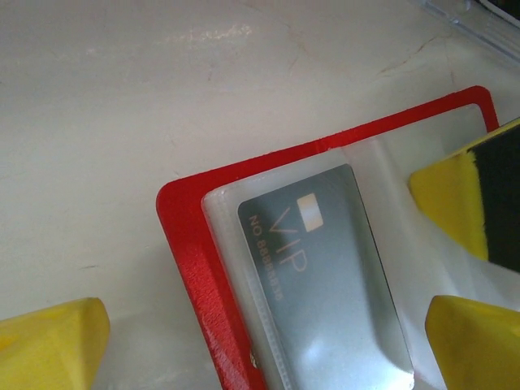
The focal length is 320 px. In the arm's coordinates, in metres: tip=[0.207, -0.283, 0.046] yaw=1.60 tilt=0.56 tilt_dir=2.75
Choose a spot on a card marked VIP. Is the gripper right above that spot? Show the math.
Card marked VIP: pixel (324, 269)
Where the gripper would land: (265, 313)
Gap right in the image ≈ 0.020 m
Gap up in the image ≈ 0.010 m
Image right, in the arm's axes = (cos(yaw), sin(yaw)) = (cos(1.60), sin(1.60)) = (-0.029, 1.000)
Image up, in the arm's axes = (-sin(yaw), cos(yaw)) = (-1.000, -0.029)
Move = gap right × image right + gap up × image up = 0.020 × (-0.029, 1.000) + 0.010 × (-1.000, -0.029) = (-0.011, 0.020) m
New position = tip + move = (0.207, -0.283) + (-0.011, 0.020) = (0.196, -0.263) m
Distance to move = √((-0.011)² + 0.020²) = 0.023 m
Lined up (within 0.02 m)? 0.023 ≥ 0.02, so no
